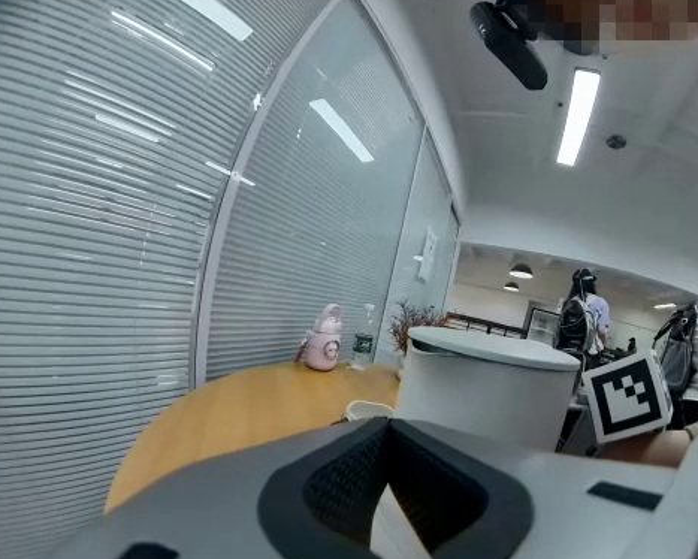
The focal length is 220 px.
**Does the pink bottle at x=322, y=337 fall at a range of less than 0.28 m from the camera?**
No.

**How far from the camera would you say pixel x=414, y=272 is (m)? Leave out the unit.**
1.83

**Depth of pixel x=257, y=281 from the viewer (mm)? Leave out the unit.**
726

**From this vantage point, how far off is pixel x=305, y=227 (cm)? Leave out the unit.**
85

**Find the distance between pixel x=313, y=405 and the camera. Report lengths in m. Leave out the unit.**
0.45

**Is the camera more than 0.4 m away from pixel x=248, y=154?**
Yes.

